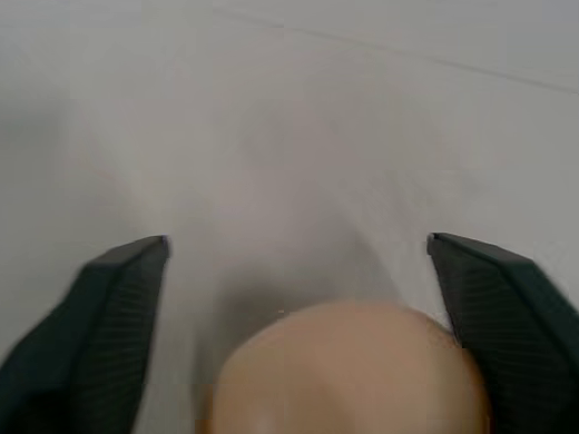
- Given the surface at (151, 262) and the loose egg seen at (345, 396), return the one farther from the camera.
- The surface at (151, 262) lies farther out.
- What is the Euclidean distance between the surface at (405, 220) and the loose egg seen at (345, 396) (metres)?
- Roughly 0.085 m in a straight line.
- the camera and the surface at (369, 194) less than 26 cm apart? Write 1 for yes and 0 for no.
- 1
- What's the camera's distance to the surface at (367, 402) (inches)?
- I'd say 2.5 in.
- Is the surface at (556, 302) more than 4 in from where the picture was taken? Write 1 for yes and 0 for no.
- 0
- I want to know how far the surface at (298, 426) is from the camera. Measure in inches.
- Somewhere near 2.5 in.
